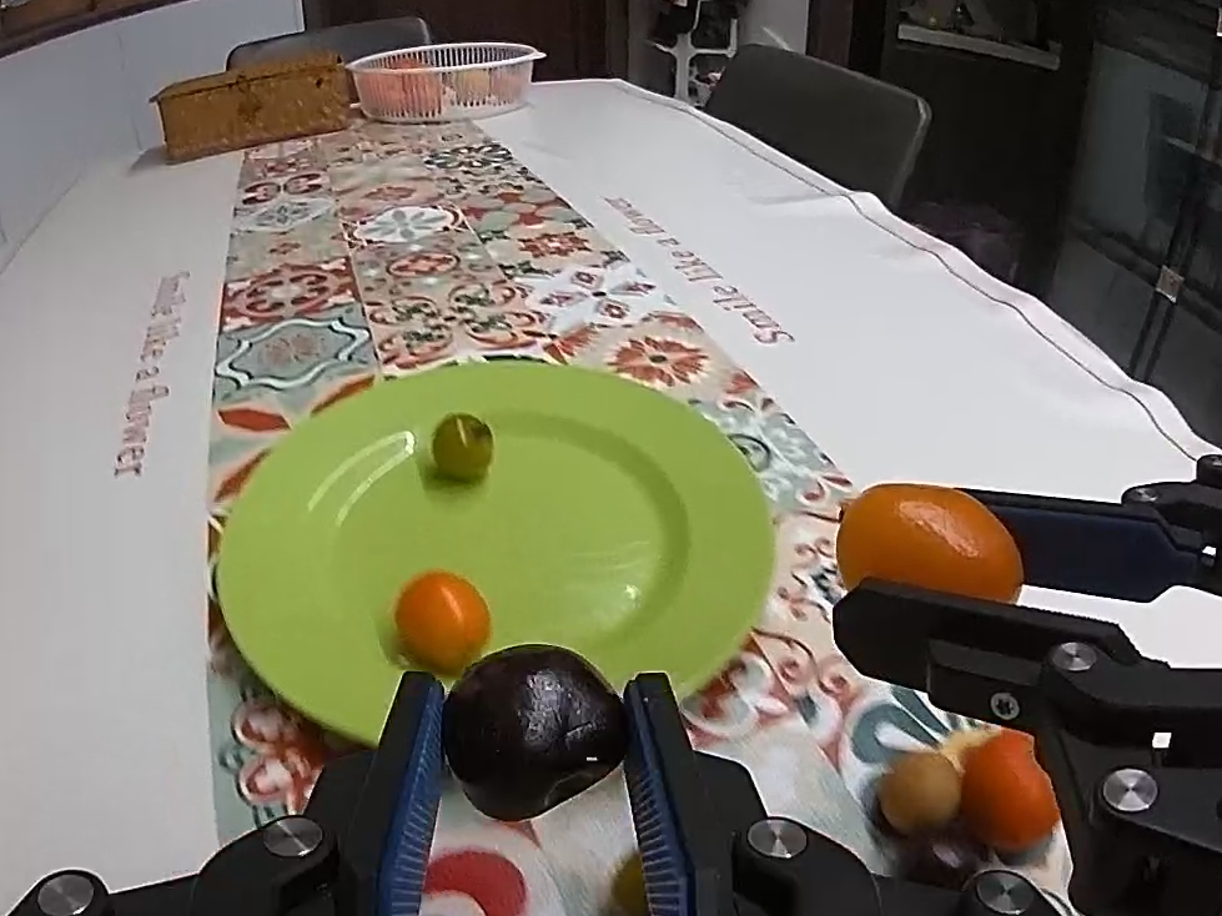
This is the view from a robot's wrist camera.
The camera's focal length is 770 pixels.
Which way across the photo must the wicker box at column 281, row 99 be dragged so that it reaches the lime green plate at column 614, row 533? Answer right or left.

Right.

What displacement of the white plastic basket at column 454, row 76, in camera-frame left/right, up/down and forward/back, would make it coincide with the wicker box at column 281, row 99?

Left by 22.3 centimeters, down by 3.2 centimeters, back by 2.9 centimeters.

If the robot picked up the wicker box at column 281, row 99 and carried it over to the lime green plate at column 614, row 533, would it move up or down in the image?

Down.

Looking at the gripper camera image, is the dark purple fruit at column 531, row 719 narrower than 5 centimeters? Answer yes or no.

Yes.

If the wicker box at column 281, row 99 stays put, which way does the dark purple fruit at column 531, row 719 go to reach it, right or left?

Left.

